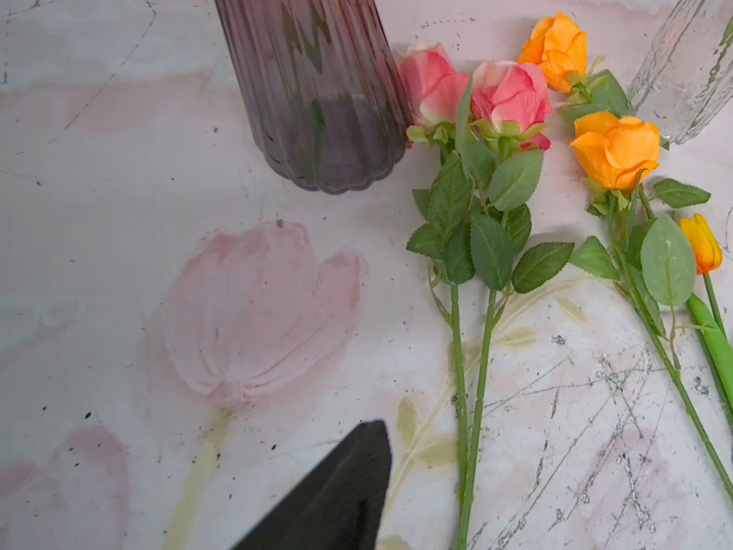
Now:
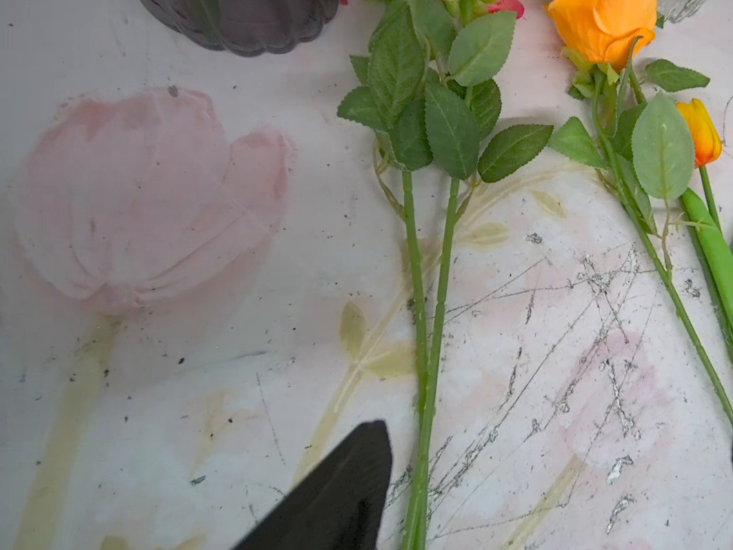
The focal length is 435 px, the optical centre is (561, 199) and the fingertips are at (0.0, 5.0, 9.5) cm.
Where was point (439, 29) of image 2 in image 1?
[481, 162]
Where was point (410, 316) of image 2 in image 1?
[454, 410]
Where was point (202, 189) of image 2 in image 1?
[296, 302]
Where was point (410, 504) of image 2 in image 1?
out of view
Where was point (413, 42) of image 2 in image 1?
[462, 182]
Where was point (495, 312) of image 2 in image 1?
[524, 407]
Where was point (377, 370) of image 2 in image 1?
[425, 458]
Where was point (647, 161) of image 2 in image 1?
[654, 272]
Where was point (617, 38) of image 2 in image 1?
[626, 170]
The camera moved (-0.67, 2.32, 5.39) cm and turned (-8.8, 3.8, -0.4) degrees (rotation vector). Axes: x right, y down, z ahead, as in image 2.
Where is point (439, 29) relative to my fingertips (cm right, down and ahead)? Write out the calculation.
In image 1: (481, 162)
Lens distortion: small, but non-square pixels can throw off triangulation
Depth ≈ 28.1 cm
Right of the camera ≈ -7.9 cm
Down from the camera ≈ -10.3 cm
Offset = (right, down, depth) - fingertips = (-7.9, -10.3, 28.1) - (0.0, 5.0, 9.5) = (-7.9, -15.3, 18.6) cm
Between the fingers? no
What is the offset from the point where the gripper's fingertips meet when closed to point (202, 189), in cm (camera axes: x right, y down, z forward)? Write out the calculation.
In image 1: (296, 302)
Lens distortion: small
Without the rotation = (296, 302) rotated by (8.8, -3.8, 0.4) degrees = (261, 234)
Disparity in x = 261 - 202 = 59 px
Pixels from centre = 261 - 561 = -300 px
Depth = (focal length · move right - pixels from centre · move ahead) / disparity = (435 · (-0.67) - (-300) · 5.39) / 59 = (-291.45 - (-1617)) / 59 = 1325.55 / 59 = 22.5 cm
Right of the camera = (x - centre x) · depth / focal length = (202 - 561) · 22.5 / 435 = -18.6 cm
Down from the camera = (y - centre y) · depth / focal length = (189 - 199) · 22.5 / 435 = -0.5 cm
Offset = (right, down, depth) - fingertips = (-18.6, -0.5, 22.5) - (0.0, 5.0, 9.5) = (-18.6, -5.5, 13.0) cm
Between the fingers? no
